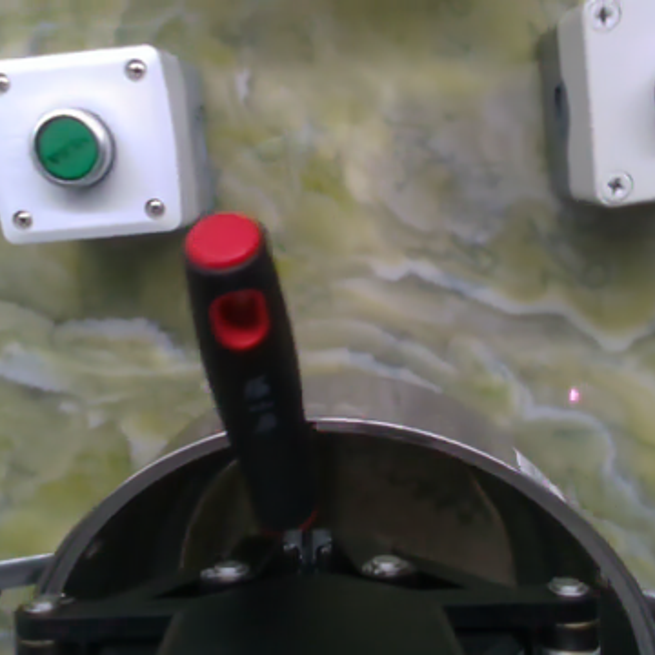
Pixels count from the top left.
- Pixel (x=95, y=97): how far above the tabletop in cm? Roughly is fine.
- 7 centimeters
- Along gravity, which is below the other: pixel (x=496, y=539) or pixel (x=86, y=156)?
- pixel (x=496, y=539)
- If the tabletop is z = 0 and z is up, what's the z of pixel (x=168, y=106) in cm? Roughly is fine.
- 7 centimeters
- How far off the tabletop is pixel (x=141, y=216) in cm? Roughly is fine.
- 7 centimeters
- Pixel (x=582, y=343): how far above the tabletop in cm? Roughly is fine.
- 0 centimeters
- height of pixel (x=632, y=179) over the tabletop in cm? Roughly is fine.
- 8 centimeters
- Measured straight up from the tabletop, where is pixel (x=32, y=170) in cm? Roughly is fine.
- 7 centimeters
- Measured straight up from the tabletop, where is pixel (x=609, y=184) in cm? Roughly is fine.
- 8 centimeters
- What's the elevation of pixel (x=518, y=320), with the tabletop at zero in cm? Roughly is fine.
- 0 centimeters
